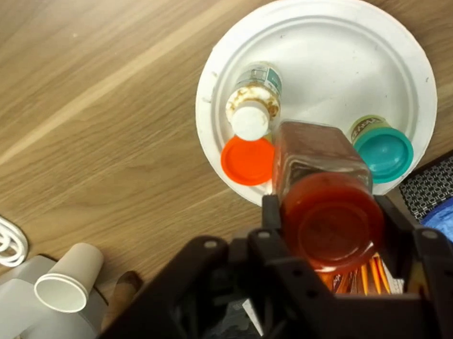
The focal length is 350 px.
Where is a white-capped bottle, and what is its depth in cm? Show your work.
Location: (253, 103)
Opposite edges: (233, 91), (279, 111)
Span in pixels = sqrt((279 - 233)^2 + (111 - 91)^2) = 50 px
Actual span: about 3.7 cm
Distance = focal length * actual span / span in pixels = 350 * 3.7 / 50 = 25.9 cm
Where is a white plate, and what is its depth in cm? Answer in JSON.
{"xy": [346, 55], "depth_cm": 31.0}
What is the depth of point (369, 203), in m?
0.143
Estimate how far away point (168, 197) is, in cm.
40.9
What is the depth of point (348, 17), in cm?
27.8
